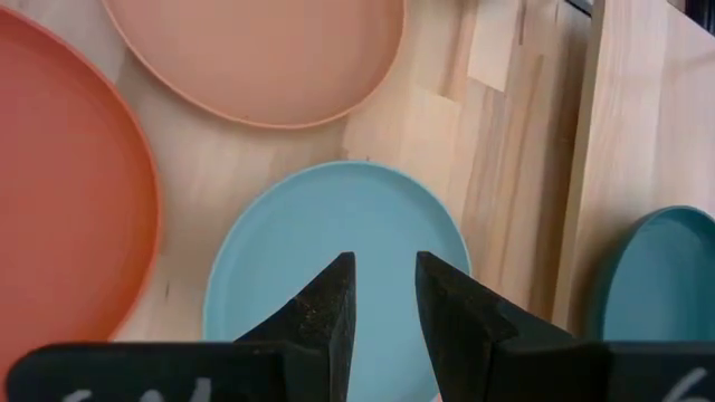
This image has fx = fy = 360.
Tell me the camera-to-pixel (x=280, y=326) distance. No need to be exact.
6 cm
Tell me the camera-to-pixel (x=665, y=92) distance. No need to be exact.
33 cm
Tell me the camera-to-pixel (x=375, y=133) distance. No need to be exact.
27 cm
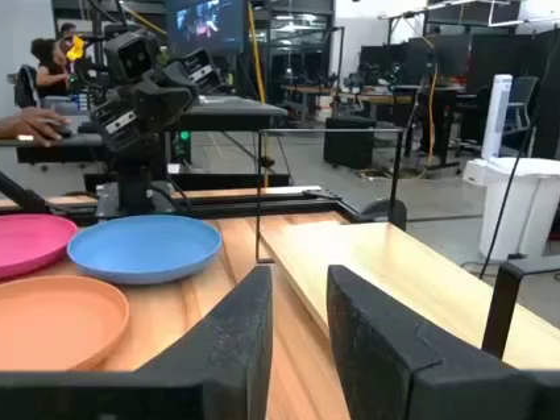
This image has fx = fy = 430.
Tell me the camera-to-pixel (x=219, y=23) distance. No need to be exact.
120 cm
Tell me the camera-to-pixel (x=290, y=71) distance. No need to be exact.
485 cm
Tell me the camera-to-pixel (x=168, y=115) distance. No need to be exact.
52 cm
